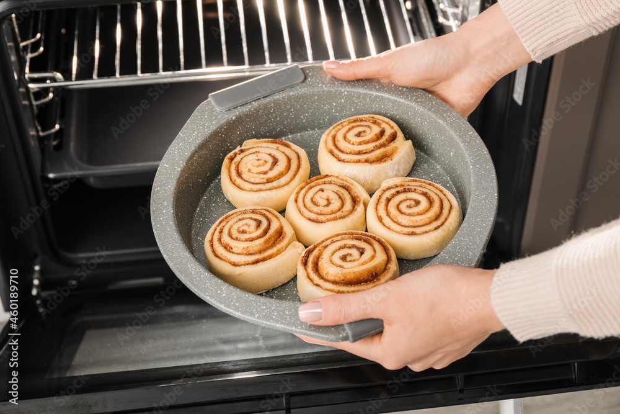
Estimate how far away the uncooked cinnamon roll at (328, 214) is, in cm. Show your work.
Edges: (285, 210), (365, 210)
True size ~ 6.8 cm
Size in the image = 365 - 285 = 80 px
Focal length ~ 1320 px
Depth = focal length * true size / size in the image = 1320 * 6.8 / 80 = 112.2 cm
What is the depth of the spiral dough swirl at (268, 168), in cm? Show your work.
Edges: (225, 158), (301, 158)
True size ~ 6.5 cm
Size in the image = 301 - 225 = 76 px
Depth = focal length * true size / size in the image = 1320 * 6.5 / 76 = 112.9 cm
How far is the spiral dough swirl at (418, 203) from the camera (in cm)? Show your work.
Edges: (374, 207), (452, 207)
True size ~ 6.5 cm
Size in the image = 452 - 374 = 78 px
Depth = focal length * true size / size in the image = 1320 * 6.5 / 78 = 110.0 cm
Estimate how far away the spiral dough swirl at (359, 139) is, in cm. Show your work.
Edges: (325, 139), (403, 139)
True size ~ 6.7 cm
Size in the image = 403 - 325 = 78 px
Depth = focal length * true size / size in the image = 1320 * 6.7 / 78 = 113.4 cm
